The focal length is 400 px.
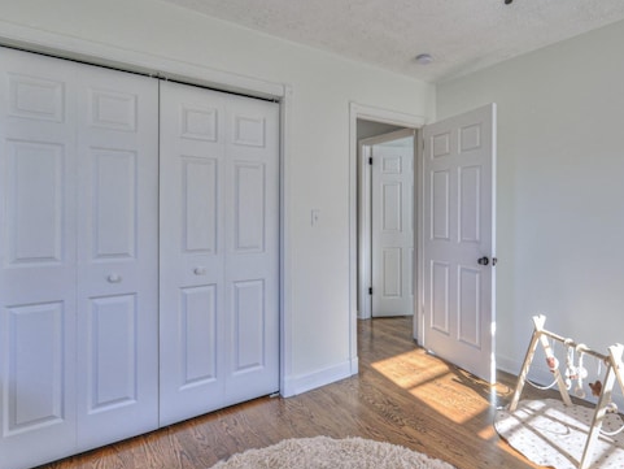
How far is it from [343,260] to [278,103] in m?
1.22

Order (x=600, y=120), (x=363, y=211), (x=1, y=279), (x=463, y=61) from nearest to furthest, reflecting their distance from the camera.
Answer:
(x=1, y=279)
(x=600, y=120)
(x=463, y=61)
(x=363, y=211)

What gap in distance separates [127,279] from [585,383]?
118 inches

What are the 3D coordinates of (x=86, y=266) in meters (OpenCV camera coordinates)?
(-1.15, 0.17, 2.17)

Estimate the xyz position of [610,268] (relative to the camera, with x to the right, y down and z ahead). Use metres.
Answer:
(1.91, 0.22, 2.35)

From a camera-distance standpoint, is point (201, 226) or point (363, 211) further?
point (363, 211)

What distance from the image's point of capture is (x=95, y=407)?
2.21 m

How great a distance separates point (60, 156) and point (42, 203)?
0.24 meters

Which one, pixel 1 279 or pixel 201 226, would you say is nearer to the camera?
pixel 1 279

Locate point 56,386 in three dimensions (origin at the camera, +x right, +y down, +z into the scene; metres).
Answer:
(-1.25, 0.75, 2.11)

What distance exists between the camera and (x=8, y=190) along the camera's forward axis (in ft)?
6.55

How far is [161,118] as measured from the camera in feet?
7.71

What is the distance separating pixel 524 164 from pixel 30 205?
10.1 ft

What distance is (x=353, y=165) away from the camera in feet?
10.0

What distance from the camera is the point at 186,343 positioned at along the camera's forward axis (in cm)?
246

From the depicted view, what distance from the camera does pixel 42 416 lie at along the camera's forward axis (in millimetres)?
2083

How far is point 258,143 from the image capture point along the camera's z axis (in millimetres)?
2674

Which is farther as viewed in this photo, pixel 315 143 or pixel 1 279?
pixel 315 143

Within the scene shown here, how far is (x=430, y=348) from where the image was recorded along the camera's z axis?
11.4ft

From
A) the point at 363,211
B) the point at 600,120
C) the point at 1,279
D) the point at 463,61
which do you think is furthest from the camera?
the point at 363,211

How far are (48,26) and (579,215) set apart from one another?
3.21m

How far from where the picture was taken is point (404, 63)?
10.0 feet

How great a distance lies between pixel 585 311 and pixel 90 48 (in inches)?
130
